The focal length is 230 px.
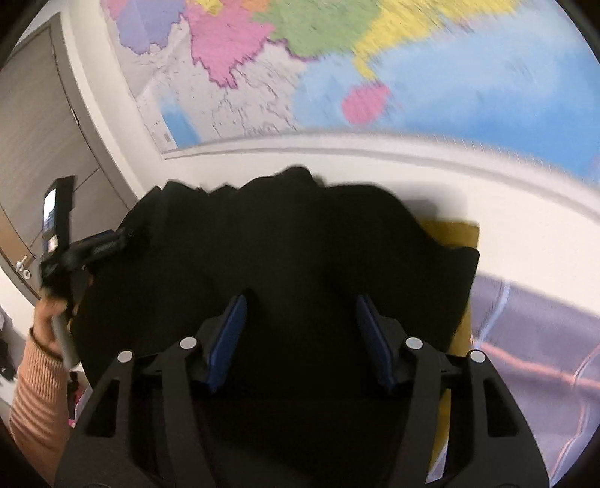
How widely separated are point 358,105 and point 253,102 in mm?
104

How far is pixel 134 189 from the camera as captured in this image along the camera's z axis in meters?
1.007

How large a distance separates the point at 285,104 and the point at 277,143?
4.5 cm

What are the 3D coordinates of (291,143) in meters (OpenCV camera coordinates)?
(-0.008, -0.091, 0.193)

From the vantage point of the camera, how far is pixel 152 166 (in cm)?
57.5

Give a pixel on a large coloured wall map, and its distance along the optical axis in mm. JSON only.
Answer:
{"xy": [338, 56], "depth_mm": 110}

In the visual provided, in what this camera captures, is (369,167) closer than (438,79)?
No

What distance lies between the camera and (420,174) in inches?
5.40

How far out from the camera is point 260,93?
0.169 metres

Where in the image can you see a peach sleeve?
(34, 394)

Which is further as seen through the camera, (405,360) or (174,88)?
(174,88)

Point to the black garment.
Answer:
(281, 240)

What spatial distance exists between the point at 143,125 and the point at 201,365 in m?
0.573

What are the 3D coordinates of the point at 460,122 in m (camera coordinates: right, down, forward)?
(0.089, -0.069, 0.094)

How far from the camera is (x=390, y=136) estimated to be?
0.433ft

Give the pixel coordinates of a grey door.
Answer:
[38, 131]

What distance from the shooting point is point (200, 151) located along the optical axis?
31.4 cm

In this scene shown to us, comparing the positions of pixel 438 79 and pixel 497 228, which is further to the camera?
pixel 497 228

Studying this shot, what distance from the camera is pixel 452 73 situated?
0.076m

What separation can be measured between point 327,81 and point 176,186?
187 mm

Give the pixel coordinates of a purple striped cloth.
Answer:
(533, 338)

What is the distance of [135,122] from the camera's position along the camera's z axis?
423mm
